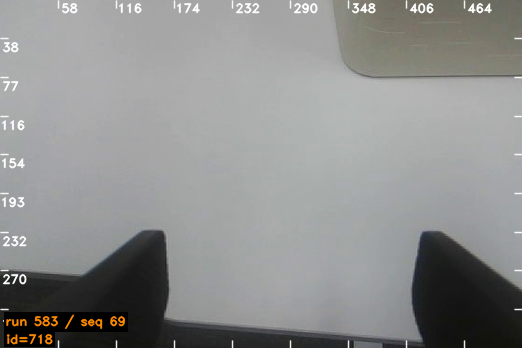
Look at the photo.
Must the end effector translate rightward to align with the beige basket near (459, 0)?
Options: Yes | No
Yes
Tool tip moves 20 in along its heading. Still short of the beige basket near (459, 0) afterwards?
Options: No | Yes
No
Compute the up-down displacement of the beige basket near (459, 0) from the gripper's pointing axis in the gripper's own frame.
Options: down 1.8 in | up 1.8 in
up 1.8 in
